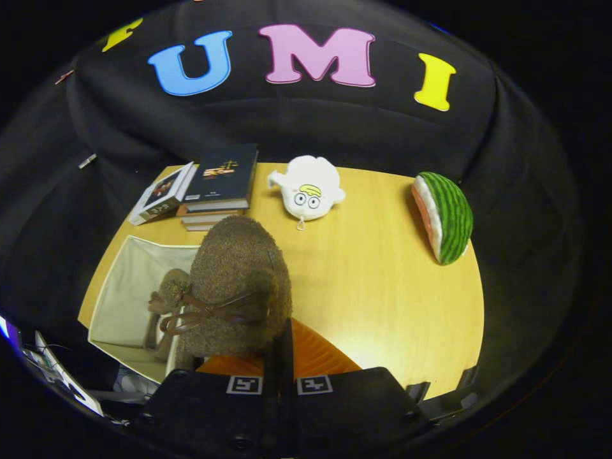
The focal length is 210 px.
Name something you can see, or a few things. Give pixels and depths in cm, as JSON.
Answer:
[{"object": "wooden table", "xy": [378, 286], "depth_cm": 42.5}, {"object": "open white storage box", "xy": [123, 290], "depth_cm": 28.3}, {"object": "white plush toy", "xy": [309, 187], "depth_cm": 49.0}, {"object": "watermelon-slice plush", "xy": [446, 217], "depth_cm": 41.2}, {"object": "fuzzy brown shoe", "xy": [238, 281], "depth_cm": 12.1}]

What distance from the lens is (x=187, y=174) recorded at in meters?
0.522

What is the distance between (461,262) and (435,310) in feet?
0.615

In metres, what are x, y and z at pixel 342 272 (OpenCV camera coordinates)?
(0.081, 0.108, 0.450)

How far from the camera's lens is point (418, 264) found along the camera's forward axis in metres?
0.456

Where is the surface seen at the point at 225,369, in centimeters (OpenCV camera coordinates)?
(-3.6, 7.7, 7.3)

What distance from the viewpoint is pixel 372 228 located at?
52.8cm

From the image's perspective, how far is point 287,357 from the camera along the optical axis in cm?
8.6

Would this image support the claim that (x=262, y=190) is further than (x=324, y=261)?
Yes

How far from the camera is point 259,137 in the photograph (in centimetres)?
70.3

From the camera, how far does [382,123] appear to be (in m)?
0.626

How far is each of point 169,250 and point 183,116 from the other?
0.648 metres

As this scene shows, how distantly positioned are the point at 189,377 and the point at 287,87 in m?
0.766

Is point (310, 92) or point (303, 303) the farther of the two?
point (310, 92)

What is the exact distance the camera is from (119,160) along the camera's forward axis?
679mm

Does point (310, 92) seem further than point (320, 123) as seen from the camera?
No

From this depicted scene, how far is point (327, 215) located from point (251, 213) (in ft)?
0.686

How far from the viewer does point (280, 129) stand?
67.4 centimetres
